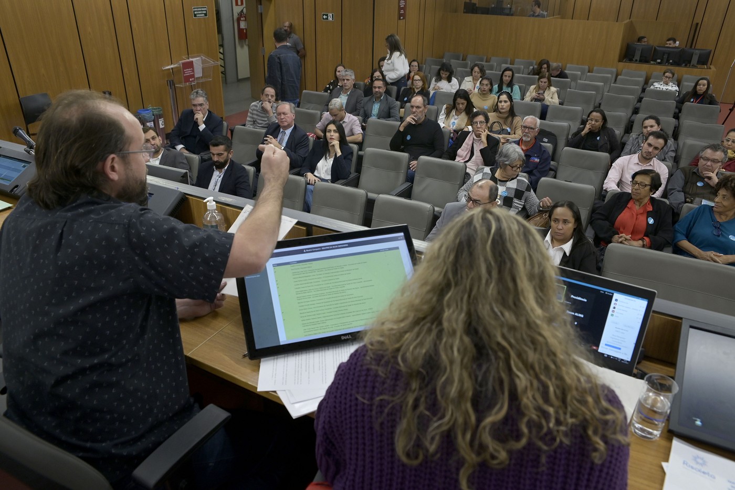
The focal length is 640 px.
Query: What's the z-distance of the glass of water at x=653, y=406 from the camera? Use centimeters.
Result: The camera is 127.3 centimeters from the glass of water at x=653, y=406.
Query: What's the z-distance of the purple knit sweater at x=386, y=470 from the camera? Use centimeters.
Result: The camera is 96.6 centimeters from the purple knit sweater at x=386, y=470.
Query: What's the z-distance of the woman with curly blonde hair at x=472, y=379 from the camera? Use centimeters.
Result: The camera is 90.5 centimeters from the woman with curly blonde hair at x=472, y=379.
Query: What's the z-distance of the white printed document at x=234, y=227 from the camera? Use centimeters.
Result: The camera is 178.5 centimeters from the white printed document at x=234, y=227.
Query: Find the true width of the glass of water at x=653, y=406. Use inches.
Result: roughly 2.6 inches
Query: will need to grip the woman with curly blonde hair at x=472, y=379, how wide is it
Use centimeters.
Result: Something like 40.4 centimeters.
